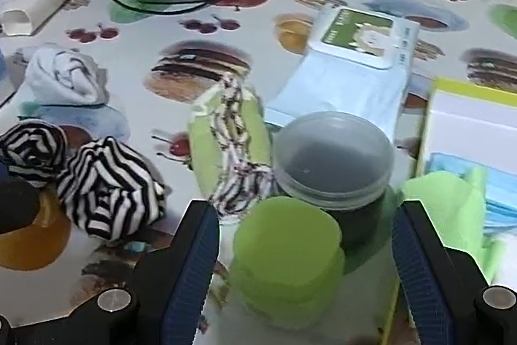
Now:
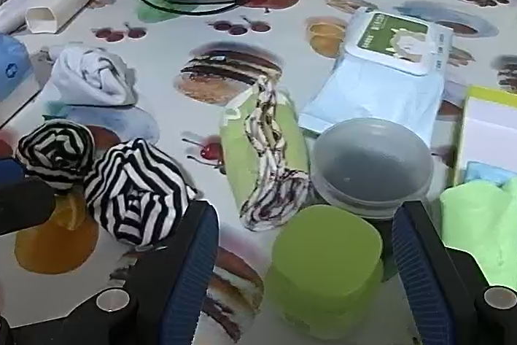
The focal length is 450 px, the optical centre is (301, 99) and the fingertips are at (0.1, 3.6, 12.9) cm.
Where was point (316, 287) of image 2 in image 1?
[278, 277]
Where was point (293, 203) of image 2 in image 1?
[258, 196]
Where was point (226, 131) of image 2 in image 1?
[193, 128]
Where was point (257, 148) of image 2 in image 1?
[221, 142]
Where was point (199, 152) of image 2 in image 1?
[168, 148]
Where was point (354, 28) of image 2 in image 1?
[319, 24]
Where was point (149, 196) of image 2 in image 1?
[119, 192]
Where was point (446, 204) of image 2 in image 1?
[407, 195]
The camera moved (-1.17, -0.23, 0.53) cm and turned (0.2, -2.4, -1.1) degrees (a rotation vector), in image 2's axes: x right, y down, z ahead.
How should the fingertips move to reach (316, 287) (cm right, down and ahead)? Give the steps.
In image 1: (278, 277)
Lens distortion: too large to triangulate
Depth by eye ≈ 18.5 cm
Right of the camera ≈ 0.7 cm
Down from the camera ≈ 8.2 cm
From the fingertips = (right, down, depth) - fingertips = (0.7, 8.2, 18.5) - (0.1, 3.6, 12.9) = (0.6, 4.6, 5.6) cm
Would the fingertips close on that exact spot? no
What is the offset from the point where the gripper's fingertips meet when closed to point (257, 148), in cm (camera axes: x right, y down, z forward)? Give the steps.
In image 1: (221, 142)
Lens distortion: small
With the camera's turn undone = (221, 142) rotated by (-0.2, 2.4, 1.1) degrees = (239, 142)
Parallax in x = 239 - 257 = -18 px
Pixels from centre = 239 - 301 = -62 px
Depth = (focal length × move right - pixels from centre × move ahead) / parallax = (450 × (-1.17) - (-62) × 0.53) / (-18) = (-526.5 - (-32.86)) / (-18) = -493.64 / (-18) = 27.4 cm
Right of the camera = (x - centre x) × depth / focal length = (257 - 301) × 27.4 / 450 = -2.7 cm
Down from the camera = (y - centre y) × depth / focal length = (148 - 99) × 27.4 / 450 = 3.0 cm
From the fingertips = (right, down, depth) - fingertips = (-2.7, 3.0, 27.4) - (0.1, 3.6, 12.9) = (-2.8, -0.6, 14.5) cm
Would the fingertips close on that exact spot? no
